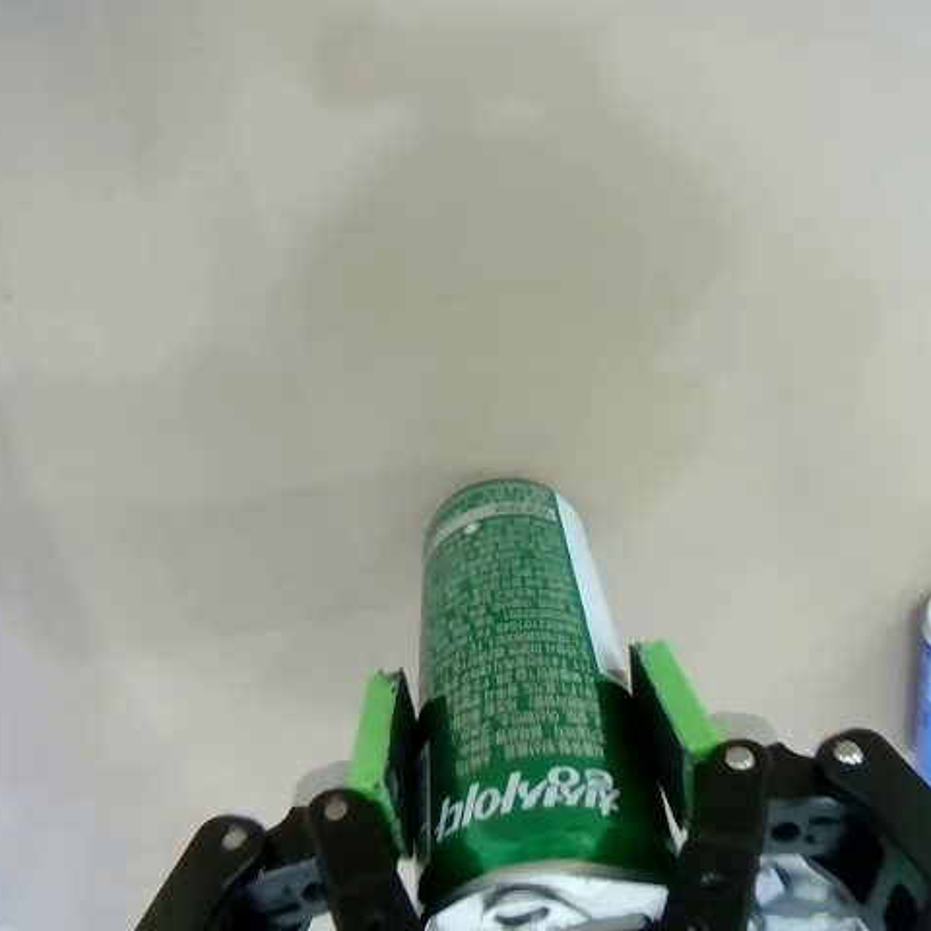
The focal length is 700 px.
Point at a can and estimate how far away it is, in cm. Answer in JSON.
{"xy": [544, 833], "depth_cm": 9.9}
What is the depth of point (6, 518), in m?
0.21
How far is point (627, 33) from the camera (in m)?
0.17
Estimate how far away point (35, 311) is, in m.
0.18
